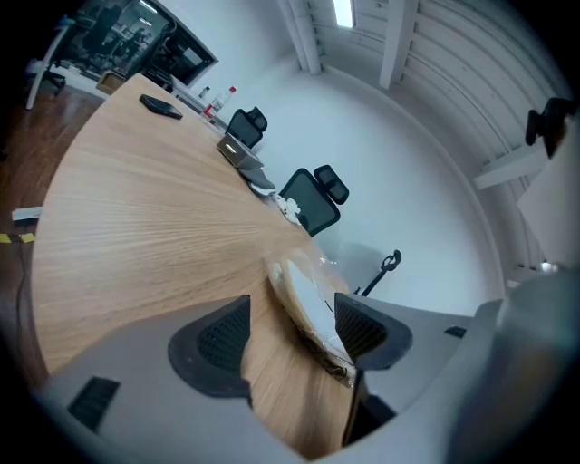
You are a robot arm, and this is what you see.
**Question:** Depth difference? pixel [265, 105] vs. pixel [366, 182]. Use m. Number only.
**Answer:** 0.35

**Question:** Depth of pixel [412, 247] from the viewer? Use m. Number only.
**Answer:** 1.25

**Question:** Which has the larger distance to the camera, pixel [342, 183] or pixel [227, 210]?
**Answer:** pixel [342, 183]

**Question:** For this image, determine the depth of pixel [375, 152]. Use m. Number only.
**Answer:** 1.34

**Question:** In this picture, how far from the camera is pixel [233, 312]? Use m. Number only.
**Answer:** 0.07

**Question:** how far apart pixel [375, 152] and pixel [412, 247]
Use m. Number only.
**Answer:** 1.18

